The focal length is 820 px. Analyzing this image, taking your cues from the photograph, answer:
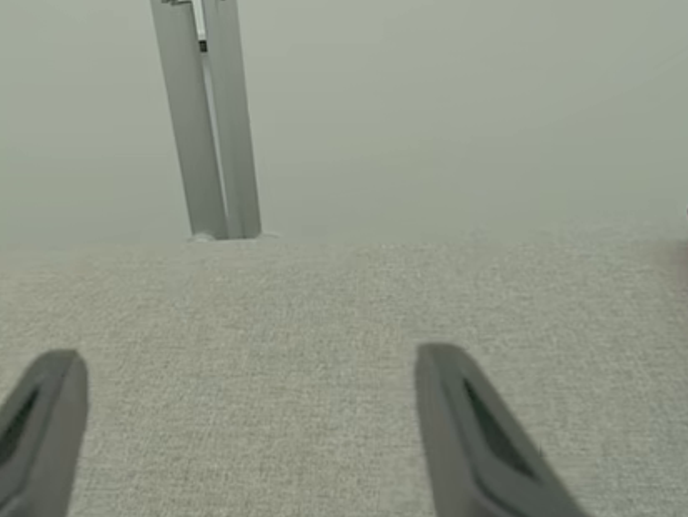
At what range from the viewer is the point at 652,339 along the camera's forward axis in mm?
366

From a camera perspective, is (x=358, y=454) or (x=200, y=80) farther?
(x=200, y=80)

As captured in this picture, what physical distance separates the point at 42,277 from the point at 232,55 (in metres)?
0.367

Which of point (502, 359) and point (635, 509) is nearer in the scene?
point (635, 509)

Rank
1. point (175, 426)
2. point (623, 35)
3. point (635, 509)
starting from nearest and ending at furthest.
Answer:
1. point (635, 509)
2. point (175, 426)
3. point (623, 35)

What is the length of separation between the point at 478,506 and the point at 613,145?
0.751 meters

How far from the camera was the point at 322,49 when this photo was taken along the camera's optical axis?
0.758 m

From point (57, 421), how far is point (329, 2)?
69.3cm

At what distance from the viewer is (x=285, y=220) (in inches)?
32.63

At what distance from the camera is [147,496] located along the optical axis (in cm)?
28.3

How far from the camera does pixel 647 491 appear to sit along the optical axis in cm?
28.1

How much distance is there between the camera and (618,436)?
12.07 inches

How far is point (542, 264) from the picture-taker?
441 mm

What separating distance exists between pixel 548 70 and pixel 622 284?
393 millimetres

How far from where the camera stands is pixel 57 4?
0.757 meters

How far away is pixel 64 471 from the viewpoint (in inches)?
3.54

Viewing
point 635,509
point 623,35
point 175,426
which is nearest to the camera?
point 635,509

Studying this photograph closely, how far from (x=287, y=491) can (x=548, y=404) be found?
4.24 inches

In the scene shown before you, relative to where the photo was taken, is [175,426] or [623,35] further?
[623,35]

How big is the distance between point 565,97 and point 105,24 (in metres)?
0.423

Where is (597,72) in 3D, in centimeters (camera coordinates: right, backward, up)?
(21.6, -76.4, 15.9)

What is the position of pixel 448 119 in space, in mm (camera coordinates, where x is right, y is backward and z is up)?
(93, -784, 125)

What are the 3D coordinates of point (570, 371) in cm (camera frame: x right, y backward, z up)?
(8.9, -34.4, -4.6)
